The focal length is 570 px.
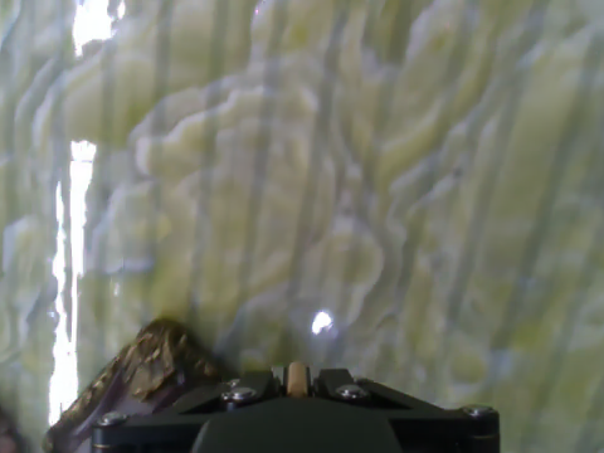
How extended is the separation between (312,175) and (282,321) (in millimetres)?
124

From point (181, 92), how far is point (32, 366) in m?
0.296

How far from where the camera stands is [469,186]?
392 mm

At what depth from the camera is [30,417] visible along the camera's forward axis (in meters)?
0.543

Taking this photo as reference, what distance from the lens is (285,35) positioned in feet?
1.257

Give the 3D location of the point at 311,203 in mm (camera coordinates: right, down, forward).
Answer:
(7, -17, 419)

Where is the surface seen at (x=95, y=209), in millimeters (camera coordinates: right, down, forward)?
(-165, -14, 457)

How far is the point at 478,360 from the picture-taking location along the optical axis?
435 mm

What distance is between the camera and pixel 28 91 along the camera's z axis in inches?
17.09

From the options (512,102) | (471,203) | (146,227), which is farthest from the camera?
(146,227)

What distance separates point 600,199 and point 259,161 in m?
0.235

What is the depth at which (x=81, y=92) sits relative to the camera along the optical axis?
1.398 ft

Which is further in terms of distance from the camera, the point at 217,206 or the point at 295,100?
the point at 217,206

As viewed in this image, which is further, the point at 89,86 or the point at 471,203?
the point at 89,86

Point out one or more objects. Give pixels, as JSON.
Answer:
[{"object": "stick", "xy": [297, 375]}]

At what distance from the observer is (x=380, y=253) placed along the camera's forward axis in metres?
0.422

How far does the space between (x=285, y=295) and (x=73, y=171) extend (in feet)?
0.630

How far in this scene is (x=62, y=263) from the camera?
48.0cm
